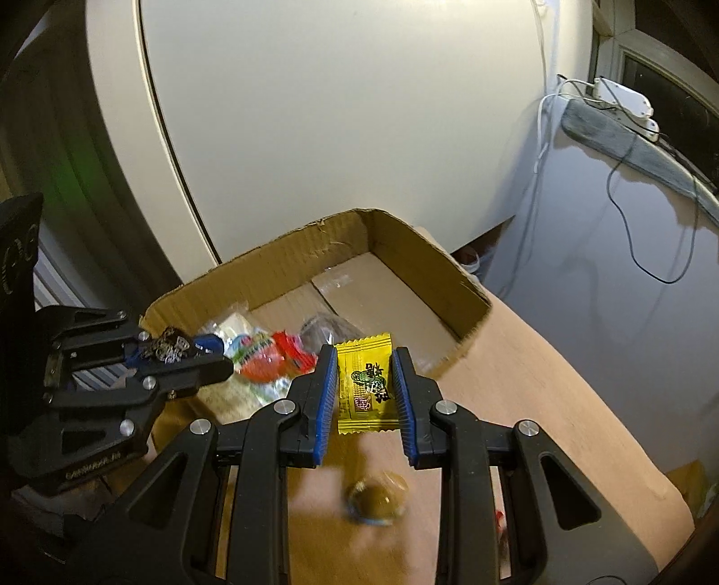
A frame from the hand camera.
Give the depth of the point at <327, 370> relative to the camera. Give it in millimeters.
99 millimeters
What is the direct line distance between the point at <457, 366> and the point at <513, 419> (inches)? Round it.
3 inches
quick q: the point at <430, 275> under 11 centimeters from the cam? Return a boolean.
false
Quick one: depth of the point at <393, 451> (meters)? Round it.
0.18 meters
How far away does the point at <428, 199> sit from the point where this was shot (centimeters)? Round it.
37 centimeters
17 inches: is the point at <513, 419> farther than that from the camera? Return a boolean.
false
